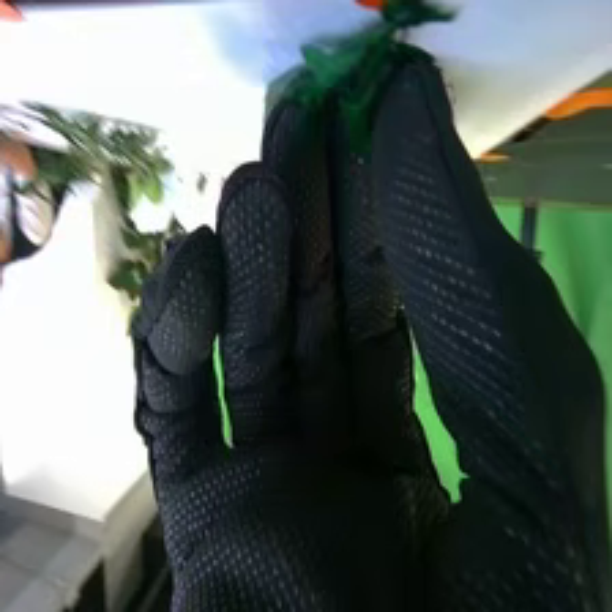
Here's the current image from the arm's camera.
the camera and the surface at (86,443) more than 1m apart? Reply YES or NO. YES
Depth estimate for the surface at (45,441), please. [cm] Looks like 279.5cm.
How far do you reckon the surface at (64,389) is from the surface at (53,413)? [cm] Best guess: 17.4cm.
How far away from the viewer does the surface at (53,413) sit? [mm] About 2773mm.
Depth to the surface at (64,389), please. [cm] Estimated at 275.2cm.
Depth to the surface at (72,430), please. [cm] 276.6cm from the camera.
